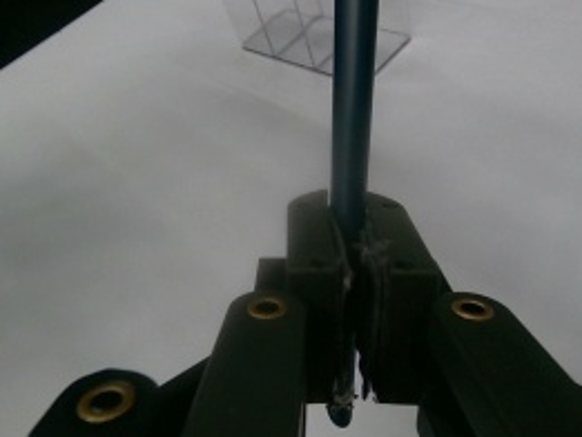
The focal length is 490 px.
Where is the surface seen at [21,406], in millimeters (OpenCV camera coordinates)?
(-135, 95, 244)

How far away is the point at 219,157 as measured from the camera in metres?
0.313

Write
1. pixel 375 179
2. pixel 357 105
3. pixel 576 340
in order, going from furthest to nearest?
pixel 375 179, pixel 576 340, pixel 357 105

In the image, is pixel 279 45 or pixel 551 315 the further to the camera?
pixel 279 45

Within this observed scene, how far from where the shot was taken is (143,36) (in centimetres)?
44.6

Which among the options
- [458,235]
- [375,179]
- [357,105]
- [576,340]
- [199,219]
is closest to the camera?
[357,105]

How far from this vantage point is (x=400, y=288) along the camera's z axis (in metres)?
0.073

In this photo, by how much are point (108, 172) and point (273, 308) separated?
0.975 ft

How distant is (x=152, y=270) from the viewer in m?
0.271

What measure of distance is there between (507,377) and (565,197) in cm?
20.1

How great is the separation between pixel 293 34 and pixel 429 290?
0.283m

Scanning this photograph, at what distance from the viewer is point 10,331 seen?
276mm

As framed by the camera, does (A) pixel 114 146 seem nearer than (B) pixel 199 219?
No

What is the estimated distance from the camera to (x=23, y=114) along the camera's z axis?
0.426 m

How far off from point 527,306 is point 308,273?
0.159m

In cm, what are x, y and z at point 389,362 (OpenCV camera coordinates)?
(1.6, 2.3, 7.7)

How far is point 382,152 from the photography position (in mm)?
275

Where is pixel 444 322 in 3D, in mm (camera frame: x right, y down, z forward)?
(21, 14, 67)

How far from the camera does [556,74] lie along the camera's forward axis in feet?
0.896

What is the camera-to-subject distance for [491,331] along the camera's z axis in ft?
0.214

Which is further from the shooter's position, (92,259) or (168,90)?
(168,90)

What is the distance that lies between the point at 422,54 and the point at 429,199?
122mm

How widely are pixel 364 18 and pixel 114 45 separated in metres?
0.439
